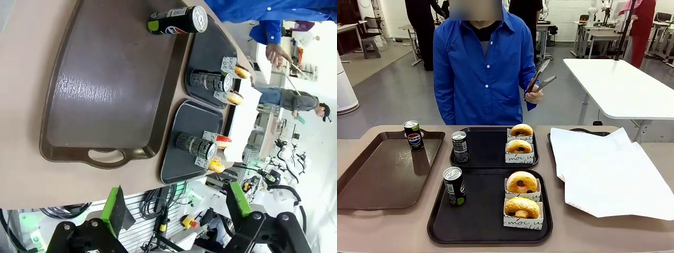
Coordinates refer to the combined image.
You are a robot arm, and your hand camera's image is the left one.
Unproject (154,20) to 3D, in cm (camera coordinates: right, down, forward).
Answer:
(-2.6, -21.4, 33.5)

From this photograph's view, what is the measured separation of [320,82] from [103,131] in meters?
4.584

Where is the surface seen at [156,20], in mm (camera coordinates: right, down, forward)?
(-23, -212, 333)

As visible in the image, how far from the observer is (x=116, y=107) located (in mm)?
365

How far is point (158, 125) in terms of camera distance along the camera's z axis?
0.461 meters

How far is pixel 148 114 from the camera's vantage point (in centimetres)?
44.0

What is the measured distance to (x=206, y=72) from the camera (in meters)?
0.485

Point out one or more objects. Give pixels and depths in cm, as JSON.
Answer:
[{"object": "table", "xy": [26, 106], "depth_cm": 23.2}]

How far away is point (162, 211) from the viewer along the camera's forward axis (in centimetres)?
88.0

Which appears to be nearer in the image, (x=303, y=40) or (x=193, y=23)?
(x=193, y=23)

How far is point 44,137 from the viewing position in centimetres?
26.2

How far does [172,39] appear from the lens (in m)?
0.436

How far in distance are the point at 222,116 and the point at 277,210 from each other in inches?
30.17

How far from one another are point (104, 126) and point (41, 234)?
0.372m

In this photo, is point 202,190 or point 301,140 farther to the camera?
point 301,140

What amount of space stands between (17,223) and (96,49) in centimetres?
46.8

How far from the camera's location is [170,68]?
0.448 m

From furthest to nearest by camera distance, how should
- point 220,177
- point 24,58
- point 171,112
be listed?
point 220,177, point 171,112, point 24,58
